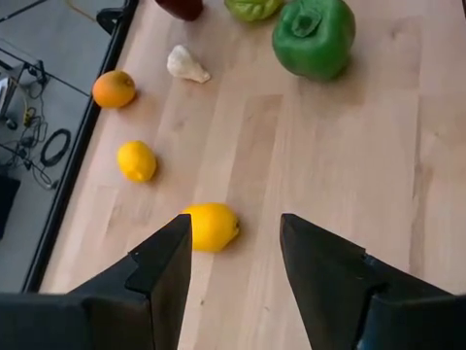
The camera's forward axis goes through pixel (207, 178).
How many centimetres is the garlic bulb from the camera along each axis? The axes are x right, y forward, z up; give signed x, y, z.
(-3.4, 44.9, 15.8)
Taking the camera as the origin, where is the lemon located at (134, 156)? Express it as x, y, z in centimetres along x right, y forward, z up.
(-9.8, 42.1, 3.0)
